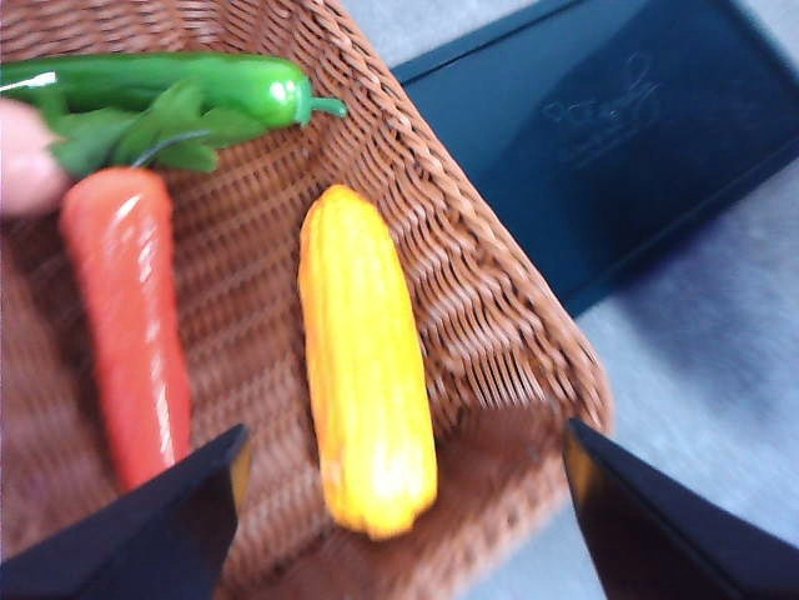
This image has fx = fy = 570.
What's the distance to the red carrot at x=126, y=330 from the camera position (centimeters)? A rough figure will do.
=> About 21 cm.
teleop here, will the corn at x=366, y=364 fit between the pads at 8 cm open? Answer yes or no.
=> Yes.
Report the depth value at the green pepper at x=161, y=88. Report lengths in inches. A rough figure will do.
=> About 9 in.
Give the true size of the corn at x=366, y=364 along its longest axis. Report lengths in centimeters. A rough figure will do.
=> About 14 cm.
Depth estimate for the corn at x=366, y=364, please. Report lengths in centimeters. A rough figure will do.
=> About 21 cm.
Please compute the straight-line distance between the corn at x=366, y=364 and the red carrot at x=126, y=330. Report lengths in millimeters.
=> About 89 mm.
